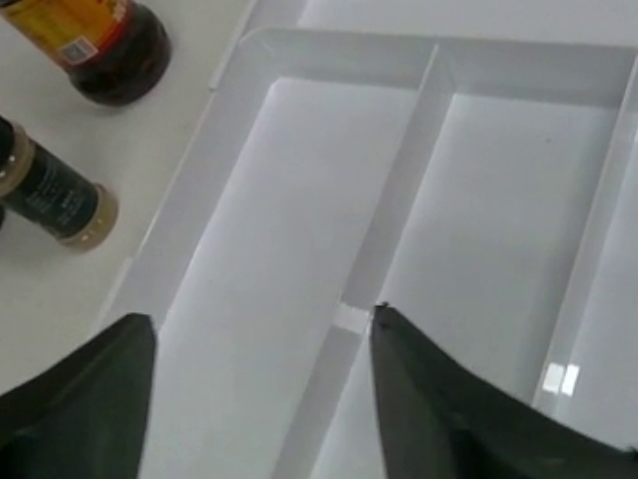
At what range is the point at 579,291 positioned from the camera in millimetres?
261

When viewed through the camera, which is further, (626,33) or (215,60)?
(215,60)

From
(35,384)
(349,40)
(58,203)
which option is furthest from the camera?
(58,203)

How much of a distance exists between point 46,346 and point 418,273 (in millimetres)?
207

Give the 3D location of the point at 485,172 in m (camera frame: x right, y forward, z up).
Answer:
(0.071, 0.307, 0.029)

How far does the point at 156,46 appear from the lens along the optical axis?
1.360 ft

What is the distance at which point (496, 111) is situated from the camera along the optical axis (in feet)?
1.04

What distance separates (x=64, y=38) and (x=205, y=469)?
237 millimetres

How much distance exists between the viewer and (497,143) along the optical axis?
311 millimetres

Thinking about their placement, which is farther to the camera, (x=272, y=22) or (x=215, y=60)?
(x=215, y=60)

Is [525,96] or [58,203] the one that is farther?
[58,203]

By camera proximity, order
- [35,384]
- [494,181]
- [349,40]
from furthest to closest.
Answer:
[349,40]
[494,181]
[35,384]

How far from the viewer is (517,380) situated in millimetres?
267

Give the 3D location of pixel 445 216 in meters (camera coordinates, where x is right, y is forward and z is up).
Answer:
(0.054, 0.306, 0.010)

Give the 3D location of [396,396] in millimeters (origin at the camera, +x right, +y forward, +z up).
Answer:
(12, 110, -24)

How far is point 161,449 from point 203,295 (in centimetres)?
7.3

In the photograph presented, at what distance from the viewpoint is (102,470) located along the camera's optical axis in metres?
0.10

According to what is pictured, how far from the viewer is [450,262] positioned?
0.30 meters

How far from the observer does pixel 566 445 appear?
7.9 centimetres

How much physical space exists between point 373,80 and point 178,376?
0.17 m

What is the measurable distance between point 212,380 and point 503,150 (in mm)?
163

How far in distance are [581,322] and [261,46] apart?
20.1 centimetres

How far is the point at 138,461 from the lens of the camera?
0.420 ft
